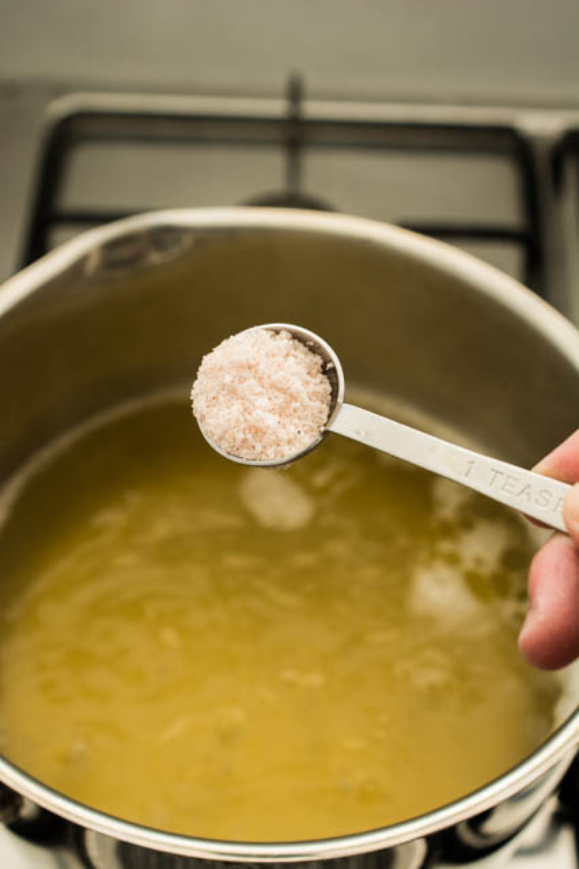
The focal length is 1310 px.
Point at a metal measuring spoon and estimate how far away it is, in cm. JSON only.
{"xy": [420, 448], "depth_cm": 28.3}
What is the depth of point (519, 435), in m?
0.406
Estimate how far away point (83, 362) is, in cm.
41.6
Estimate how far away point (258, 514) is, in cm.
41.4
